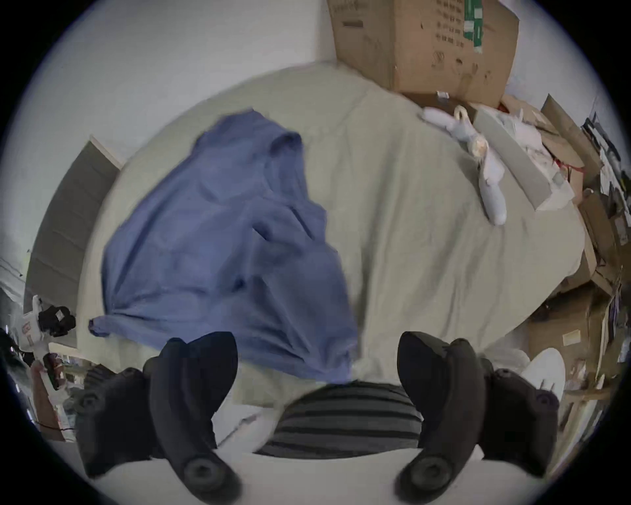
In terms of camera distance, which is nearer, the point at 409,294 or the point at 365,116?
the point at 409,294

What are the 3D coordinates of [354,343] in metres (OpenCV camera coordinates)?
(0.042, 0.096, 0.181)

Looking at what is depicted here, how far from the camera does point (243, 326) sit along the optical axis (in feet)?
0.66

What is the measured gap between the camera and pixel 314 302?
0.20 metres

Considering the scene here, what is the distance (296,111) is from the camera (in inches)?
14.50

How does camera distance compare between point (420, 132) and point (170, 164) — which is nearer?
point (420, 132)

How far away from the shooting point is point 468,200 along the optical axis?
22.1 centimetres

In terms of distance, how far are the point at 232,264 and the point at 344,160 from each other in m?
0.23

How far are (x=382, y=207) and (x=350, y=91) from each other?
0.42 metres

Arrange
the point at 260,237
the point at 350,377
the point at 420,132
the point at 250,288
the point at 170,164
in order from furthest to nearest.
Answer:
the point at 170,164 > the point at 420,132 > the point at 260,237 > the point at 250,288 > the point at 350,377

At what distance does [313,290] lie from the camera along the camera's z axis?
0.21 meters

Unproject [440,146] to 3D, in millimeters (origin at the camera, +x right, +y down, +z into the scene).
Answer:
(241, -206, 269)

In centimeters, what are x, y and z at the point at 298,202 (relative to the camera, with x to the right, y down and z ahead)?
(-2.4, -7.1, 25.7)

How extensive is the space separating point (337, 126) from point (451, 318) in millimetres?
382

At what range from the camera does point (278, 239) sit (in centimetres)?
23.8

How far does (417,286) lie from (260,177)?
0.28 metres

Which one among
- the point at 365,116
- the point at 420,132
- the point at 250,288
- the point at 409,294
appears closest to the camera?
the point at 409,294

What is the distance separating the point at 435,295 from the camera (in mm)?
185

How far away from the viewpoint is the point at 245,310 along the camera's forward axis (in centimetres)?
20.8

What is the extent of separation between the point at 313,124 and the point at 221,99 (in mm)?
614

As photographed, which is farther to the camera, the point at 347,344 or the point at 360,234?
the point at 360,234

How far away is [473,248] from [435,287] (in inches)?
3.40

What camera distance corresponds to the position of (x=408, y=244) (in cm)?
21.3
